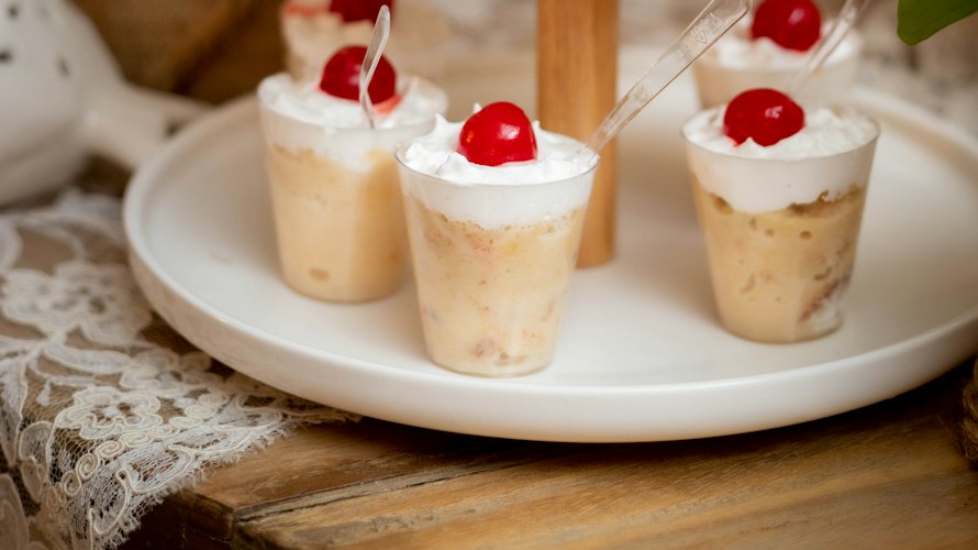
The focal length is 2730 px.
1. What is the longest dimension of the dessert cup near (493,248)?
7 cm.
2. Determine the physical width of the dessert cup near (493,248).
4 cm.
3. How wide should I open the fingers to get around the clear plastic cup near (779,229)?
5 cm.
